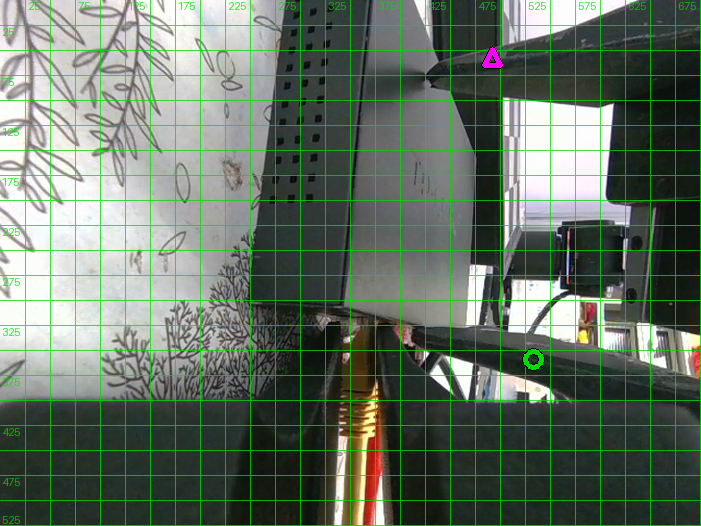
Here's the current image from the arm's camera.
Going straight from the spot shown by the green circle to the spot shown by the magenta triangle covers 0.093 metres.
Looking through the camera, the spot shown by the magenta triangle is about 0.144 metres away.
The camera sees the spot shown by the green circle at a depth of 0.138 metres.
